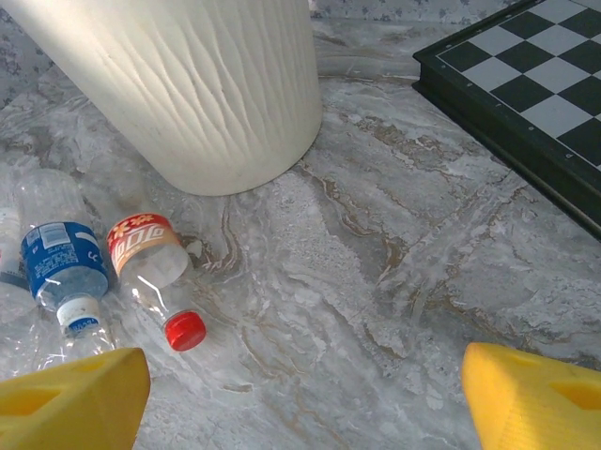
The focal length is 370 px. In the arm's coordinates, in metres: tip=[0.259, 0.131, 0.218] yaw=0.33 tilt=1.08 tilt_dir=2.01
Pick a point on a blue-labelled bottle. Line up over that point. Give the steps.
Blue-labelled bottle: at (60, 267)
Going straight down, the gripper lands at: (366, 442)
Offset right in the picture ~ -0.248 m
Offset up in the picture ~ 0.137 m
Picture right, in the arm's axes = (cos(yaw), sin(yaw)) = (cos(0.33), sin(0.33)) = (0.946, 0.324)
Picture up, in the arm's axes = (-sin(yaw), cos(yaw)) = (-0.324, 0.946)
Move = offset right * picture right + offset up * picture up = -0.248 * (0.946, 0.324) + 0.137 * (-0.324, 0.946) = (-0.279, 0.049) m
Goal = tip + move = (0.259, 0.131) + (-0.279, 0.049) = (-0.020, 0.180) m
Length of the move = sqrt((-0.279)**2 + 0.049**2) = 0.283 m
Lined up already (within 0.02 m)? 0.283 >= 0.02, so no
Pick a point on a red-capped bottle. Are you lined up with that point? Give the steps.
Red-capped bottle: at (150, 257)
Going straight down, the gripper lands at: (366, 442)
Offset right in the picture ~ -0.164 m
Offset up in the picture ~ 0.139 m
Picture right, in the arm's axes = (cos(yaw), sin(yaw)) = (cos(0.33), sin(0.33)) = (0.946, 0.324)
Picture up, in the arm's axes = (-sin(yaw), cos(yaw)) = (-0.324, 0.946)
Move = offset right * picture right + offset up * picture up = -0.164 * (0.946, 0.324) + 0.139 * (-0.324, 0.946) = (-0.200, 0.078) m
Goal = tip + move = (0.259, 0.131) + (-0.200, 0.078) = (0.059, 0.209) m
Length of the move = sqrt((-0.200)**2 + 0.078**2) = 0.215 m
Lined up (within 0.02 m)? 0.215 >= 0.02, so no
